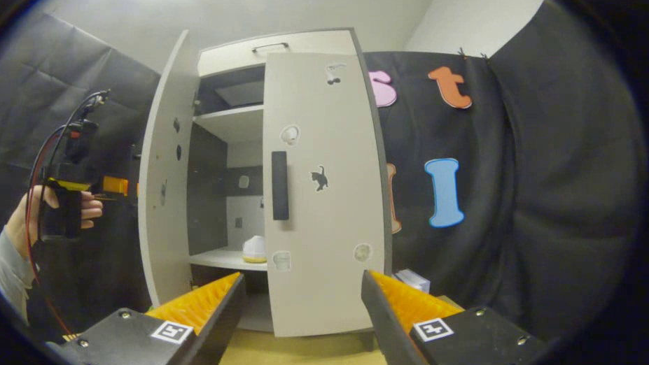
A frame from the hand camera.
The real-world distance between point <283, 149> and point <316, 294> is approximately 38.2 cm.
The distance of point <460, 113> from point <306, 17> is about 180.6 cm.
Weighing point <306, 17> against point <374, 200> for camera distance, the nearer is point <374, 200>.
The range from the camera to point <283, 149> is 49.8 cm.
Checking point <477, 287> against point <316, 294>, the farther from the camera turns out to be point <477, 287>.
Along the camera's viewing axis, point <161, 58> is 136.8 cm out.
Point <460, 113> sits 87.1 cm from the camera.
